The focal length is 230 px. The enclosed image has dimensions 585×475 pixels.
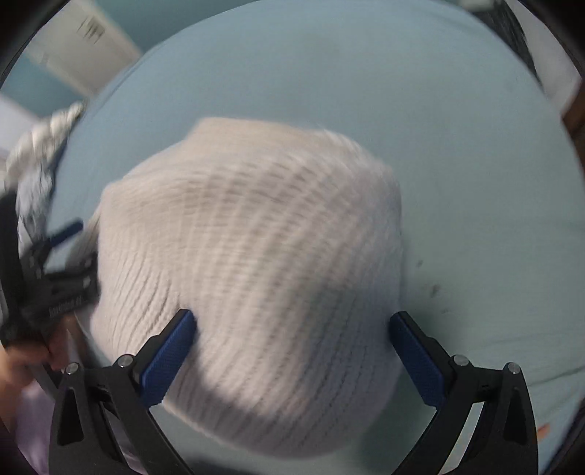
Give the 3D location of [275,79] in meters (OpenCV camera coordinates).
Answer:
(-0.031, -0.359, 0.376)

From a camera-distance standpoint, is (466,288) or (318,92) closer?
(466,288)

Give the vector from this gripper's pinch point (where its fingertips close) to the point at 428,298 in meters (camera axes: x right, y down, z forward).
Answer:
(0.182, 0.030, 0.123)

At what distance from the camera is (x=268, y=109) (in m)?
0.36

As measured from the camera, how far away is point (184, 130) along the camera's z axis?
0.41 meters

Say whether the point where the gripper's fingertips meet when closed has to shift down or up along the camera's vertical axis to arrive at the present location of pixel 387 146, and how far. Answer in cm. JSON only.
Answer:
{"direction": "up", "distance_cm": 18.8}

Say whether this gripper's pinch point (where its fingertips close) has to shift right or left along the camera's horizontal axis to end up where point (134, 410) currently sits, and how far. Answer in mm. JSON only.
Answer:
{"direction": "left", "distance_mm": 48}

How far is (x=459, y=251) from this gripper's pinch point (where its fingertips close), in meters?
0.27

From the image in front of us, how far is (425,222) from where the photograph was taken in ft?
0.88

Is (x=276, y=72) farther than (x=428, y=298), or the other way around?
(x=276, y=72)

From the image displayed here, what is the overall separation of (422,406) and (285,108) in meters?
0.55

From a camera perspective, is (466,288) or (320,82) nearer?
(466,288)

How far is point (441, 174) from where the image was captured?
0.27 meters

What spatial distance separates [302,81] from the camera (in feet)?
1.17

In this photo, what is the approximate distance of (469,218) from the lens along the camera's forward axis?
0.819ft

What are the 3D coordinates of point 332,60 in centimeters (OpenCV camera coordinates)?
(9.1, -40.9, 35.3)

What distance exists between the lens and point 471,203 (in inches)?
9.86

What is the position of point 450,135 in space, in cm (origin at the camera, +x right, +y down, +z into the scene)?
(26.6, -18.9, 26.6)

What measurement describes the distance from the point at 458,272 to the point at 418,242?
0.252 ft

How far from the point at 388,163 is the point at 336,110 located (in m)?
0.13

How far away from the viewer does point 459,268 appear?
0.25 metres

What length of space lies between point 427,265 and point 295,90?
0.39m

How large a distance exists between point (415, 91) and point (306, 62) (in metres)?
0.24

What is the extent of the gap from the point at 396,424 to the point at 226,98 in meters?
0.68

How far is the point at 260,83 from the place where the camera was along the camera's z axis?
38.3 centimetres
